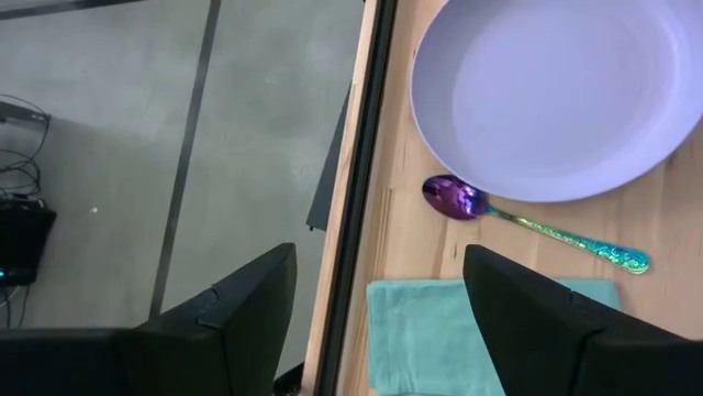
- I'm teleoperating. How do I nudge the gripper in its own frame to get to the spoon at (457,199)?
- right by 0.09 m, down by 0.06 m, forward by 0.24 m
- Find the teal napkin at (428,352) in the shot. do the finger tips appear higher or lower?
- higher
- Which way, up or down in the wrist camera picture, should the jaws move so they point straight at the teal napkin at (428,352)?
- down
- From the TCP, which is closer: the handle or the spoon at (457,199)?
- the spoon
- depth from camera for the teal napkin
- 0.36 m
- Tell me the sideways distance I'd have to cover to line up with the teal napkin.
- right by 0.07 m
